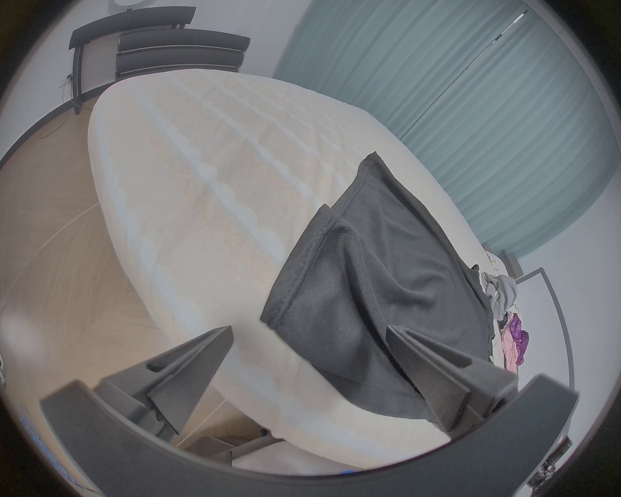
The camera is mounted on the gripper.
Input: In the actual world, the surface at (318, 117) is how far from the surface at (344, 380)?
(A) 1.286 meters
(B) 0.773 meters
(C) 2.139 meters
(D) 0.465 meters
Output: D
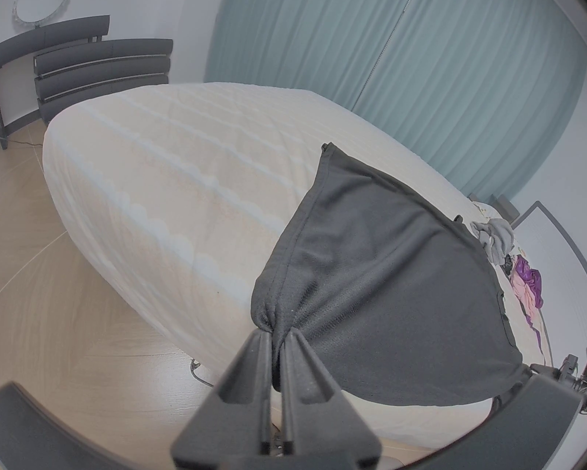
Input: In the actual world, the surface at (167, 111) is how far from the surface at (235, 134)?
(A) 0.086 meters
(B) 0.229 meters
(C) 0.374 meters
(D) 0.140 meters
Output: D
